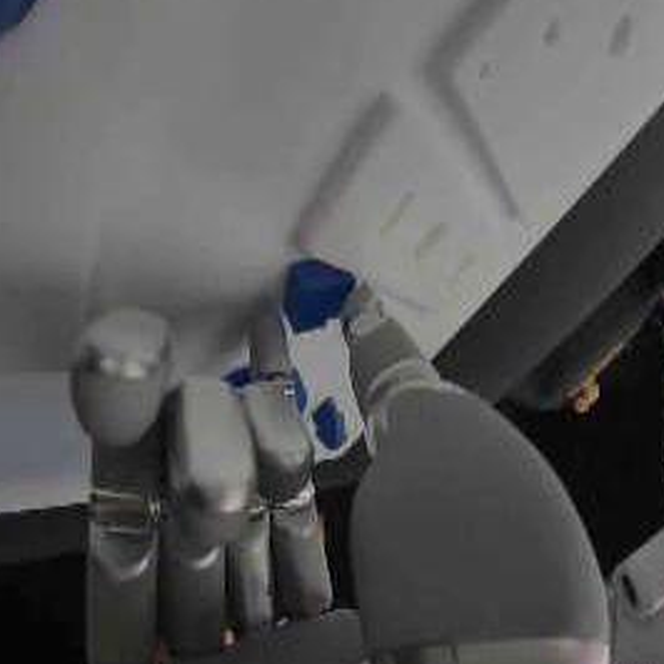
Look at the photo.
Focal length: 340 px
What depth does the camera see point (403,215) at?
0.129 metres
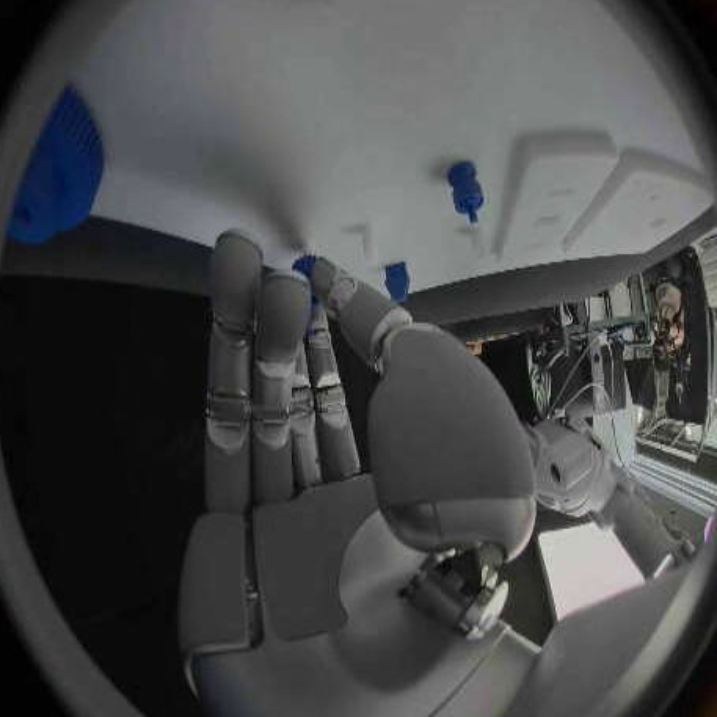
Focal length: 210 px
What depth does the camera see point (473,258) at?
0.160 metres
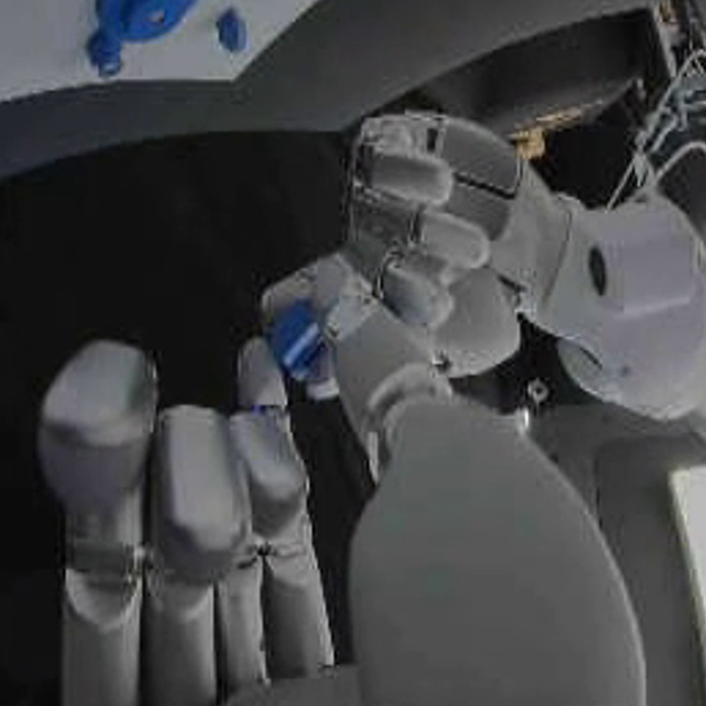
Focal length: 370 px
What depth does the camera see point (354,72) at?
0.448 metres
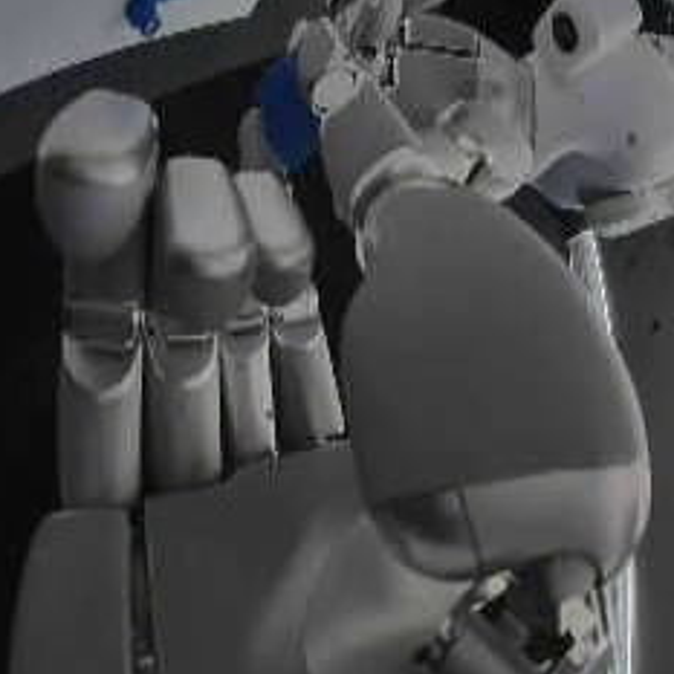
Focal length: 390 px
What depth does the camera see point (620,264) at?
2.217 metres
